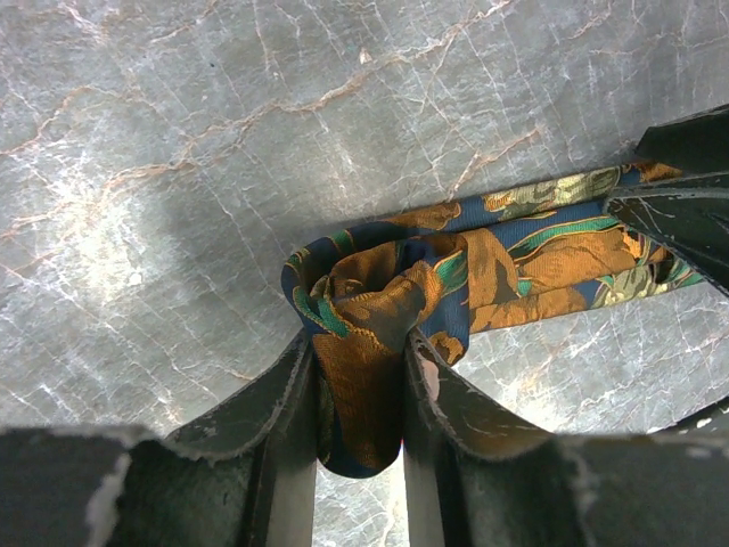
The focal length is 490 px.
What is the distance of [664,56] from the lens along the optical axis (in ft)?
0.68

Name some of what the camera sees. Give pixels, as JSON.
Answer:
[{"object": "tie", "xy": [359, 279]}]

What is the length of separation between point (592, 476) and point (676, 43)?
0.790 feet

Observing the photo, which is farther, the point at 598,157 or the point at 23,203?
the point at 598,157

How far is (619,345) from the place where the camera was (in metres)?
0.24

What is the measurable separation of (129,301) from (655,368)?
0.815ft

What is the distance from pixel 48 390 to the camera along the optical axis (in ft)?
0.52

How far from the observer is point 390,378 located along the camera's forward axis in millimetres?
116

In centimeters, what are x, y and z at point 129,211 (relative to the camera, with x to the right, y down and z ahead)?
(-7.4, -1.9, 15.4)

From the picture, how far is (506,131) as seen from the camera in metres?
0.19

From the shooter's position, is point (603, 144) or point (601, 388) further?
point (601, 388)

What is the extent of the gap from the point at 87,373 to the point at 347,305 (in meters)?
0.10

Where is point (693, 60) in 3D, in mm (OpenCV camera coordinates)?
(144, -93, 214)

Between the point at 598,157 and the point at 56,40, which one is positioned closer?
the point at 56,40

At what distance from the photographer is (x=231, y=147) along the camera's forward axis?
0.16 meters

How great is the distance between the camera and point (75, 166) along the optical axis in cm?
14.6

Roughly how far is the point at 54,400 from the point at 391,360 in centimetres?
11.8

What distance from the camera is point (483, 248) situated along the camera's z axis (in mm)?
185
